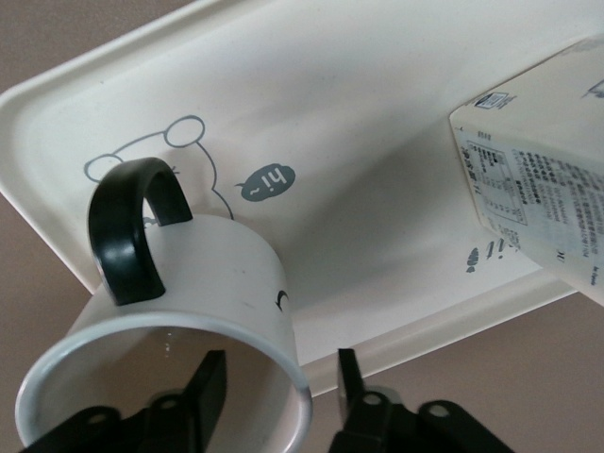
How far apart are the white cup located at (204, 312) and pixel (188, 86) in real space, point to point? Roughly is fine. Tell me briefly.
Around 101 millimetres, point to point.
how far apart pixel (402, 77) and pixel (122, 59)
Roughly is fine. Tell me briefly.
Approximately 121 millimetres.
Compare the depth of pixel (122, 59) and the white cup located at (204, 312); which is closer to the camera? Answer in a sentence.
The white cup located at (204, 312) sits closer.
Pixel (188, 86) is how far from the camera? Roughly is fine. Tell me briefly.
Around 157 millimetres.
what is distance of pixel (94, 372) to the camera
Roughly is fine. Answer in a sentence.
Pixel (94, 372) sits about 142 millimetres away.
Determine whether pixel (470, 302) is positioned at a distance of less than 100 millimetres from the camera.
no
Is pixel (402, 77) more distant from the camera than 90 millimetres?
yes
